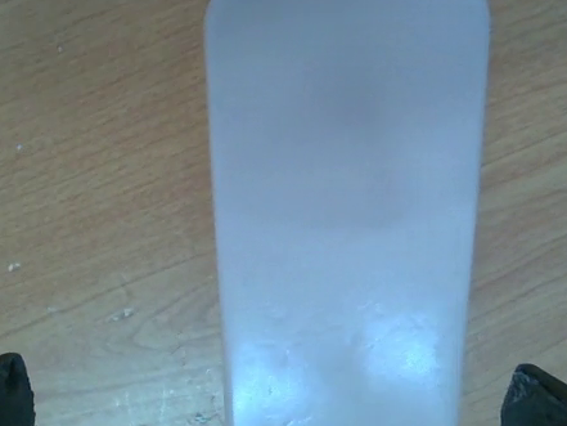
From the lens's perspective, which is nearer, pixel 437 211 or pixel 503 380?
pixel 437 211

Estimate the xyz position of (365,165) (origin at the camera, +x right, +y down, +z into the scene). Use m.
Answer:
(0.020, -0.012, 0.127)

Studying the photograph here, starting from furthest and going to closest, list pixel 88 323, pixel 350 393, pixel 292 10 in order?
pixel 88 323 > pixel 350 393 > pixel 292 10

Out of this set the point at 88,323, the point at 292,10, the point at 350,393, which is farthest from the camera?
the point at 88,323

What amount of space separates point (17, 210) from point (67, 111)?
0.119 ft

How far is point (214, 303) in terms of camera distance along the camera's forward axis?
16.7 centimetres

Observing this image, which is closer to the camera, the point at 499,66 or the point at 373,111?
the point at 373,111

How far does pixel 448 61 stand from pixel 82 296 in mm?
131

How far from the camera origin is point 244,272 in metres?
0.133

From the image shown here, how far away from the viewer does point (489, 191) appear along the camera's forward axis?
162mm

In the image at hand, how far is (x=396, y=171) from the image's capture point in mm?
128

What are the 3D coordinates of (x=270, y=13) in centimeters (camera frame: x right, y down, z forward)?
(-0.3, -4.6, 11.6)

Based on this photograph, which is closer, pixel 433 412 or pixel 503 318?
pixel 433 412

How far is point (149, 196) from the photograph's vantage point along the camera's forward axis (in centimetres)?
15.6

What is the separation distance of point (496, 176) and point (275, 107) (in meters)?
0.080

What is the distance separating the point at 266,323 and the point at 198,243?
0.039 meters

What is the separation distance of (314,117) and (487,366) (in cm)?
11.4

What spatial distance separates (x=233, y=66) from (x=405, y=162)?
0.160 ft

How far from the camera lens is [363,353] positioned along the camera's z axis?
14.1 cm

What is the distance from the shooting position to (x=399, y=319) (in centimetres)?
13.8

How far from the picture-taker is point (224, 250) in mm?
131

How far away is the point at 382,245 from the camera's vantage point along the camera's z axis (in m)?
0.133

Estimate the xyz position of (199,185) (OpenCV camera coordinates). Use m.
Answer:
(-0.026, -0.008, 0.156)
